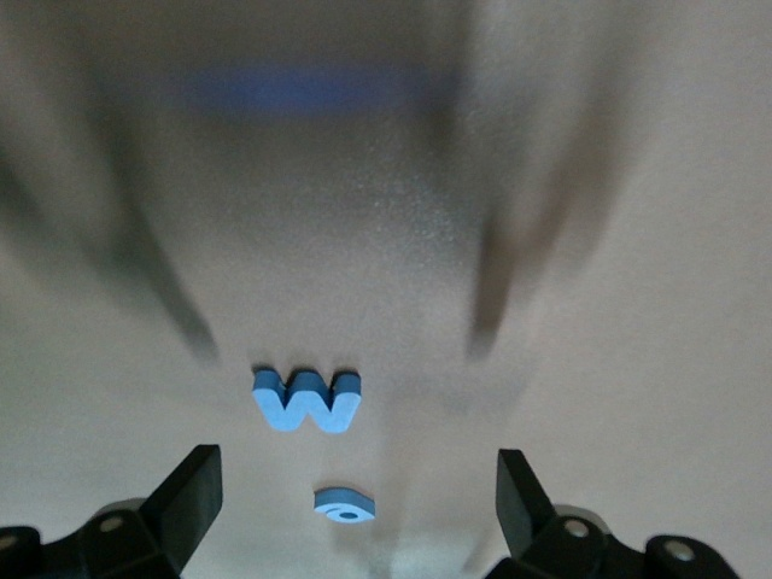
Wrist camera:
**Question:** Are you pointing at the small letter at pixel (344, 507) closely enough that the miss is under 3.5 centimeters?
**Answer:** no

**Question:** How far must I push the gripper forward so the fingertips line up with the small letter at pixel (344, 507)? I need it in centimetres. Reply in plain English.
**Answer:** 8.1 centimeters along the approach axis.

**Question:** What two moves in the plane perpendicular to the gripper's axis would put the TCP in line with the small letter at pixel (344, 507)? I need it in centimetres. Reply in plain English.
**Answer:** Go 1.4 centimeters to the left and 5.9 centimeters down.

